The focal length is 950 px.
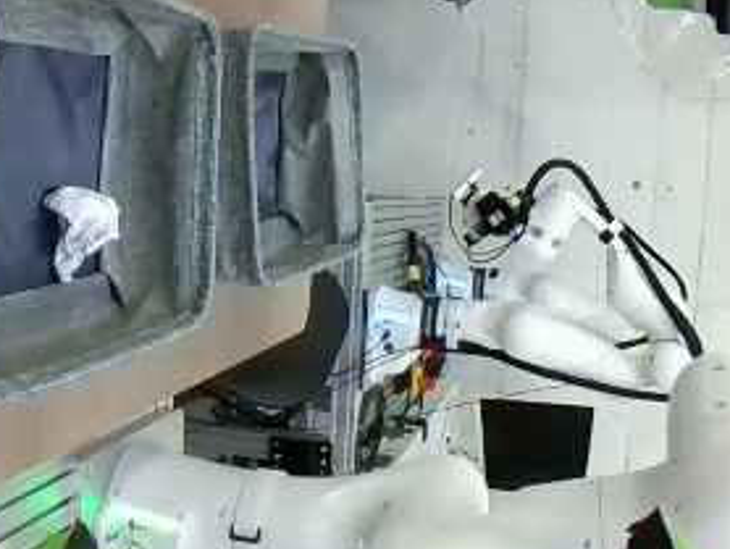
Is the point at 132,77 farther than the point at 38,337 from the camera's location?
Yes

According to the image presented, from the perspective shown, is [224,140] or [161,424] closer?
[224,140]

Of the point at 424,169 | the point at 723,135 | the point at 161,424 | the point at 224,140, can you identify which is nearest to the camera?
the point at 224,140

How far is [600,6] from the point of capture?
11.721 ft

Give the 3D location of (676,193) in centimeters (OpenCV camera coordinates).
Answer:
(120.9, -31.8, 355.9)

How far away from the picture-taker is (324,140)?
3.227 ft

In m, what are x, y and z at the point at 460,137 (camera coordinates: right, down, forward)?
(0.391, -0.552, 3.818)

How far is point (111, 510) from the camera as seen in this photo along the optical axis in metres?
0.956

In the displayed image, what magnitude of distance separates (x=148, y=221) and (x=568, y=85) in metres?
3.207

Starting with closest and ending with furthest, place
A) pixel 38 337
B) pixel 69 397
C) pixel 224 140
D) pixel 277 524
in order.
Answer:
pixel 38 337, pixel 69 397, pixel 224 140, pixel 277 524

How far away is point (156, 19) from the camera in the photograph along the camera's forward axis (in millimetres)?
619

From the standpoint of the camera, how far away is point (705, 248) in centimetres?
354.5

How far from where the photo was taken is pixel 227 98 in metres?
0.743

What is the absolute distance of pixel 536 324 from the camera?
6.945 feet

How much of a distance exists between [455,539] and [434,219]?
195.9cm

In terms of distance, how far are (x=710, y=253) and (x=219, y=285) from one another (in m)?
3.040

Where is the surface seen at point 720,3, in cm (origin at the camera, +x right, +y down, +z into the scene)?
(19.5, -14.8, 48.3)

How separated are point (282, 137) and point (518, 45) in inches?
114.39

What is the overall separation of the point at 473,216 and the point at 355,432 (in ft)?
1.864

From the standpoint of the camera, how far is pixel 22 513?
84.0 centimetres

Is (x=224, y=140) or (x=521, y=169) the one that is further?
(x=521, y=169)

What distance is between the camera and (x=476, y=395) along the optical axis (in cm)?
325.9

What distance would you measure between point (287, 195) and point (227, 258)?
0.824 ft
